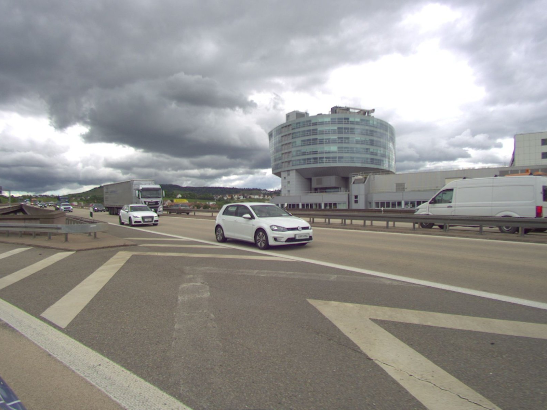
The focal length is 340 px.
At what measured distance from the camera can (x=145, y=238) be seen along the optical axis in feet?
54.1

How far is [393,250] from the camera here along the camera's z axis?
10.3 meters

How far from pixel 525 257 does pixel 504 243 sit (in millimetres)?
2912

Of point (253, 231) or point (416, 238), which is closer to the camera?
point (253, 231)

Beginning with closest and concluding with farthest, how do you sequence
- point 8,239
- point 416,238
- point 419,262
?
point 419,262
point 416,238
point 8,239

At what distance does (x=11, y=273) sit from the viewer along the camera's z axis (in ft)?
26.7

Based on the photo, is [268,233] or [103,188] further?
[103,188]

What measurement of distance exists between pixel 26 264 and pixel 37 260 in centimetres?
85

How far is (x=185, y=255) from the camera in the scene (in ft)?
33.2

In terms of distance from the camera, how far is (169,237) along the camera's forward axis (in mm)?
16562

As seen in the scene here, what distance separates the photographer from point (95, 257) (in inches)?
410

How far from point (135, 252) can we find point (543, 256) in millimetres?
11680

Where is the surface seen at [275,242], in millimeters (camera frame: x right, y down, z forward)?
(39, 1205, 11262)

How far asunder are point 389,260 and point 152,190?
105 feet

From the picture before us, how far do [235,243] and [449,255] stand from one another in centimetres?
634

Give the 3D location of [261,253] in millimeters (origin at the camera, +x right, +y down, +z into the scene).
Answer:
(-395, 1445, 10529)

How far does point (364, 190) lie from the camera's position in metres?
75.5

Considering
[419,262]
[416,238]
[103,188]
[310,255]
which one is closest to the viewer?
[419,262]

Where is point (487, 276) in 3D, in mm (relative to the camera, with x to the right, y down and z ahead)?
(4070, 1333, 6736)

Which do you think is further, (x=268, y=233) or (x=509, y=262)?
(x=268, y=233)

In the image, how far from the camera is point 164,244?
13.5 metres

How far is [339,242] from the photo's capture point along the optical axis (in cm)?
1276

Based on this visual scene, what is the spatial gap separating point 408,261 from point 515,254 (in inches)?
127
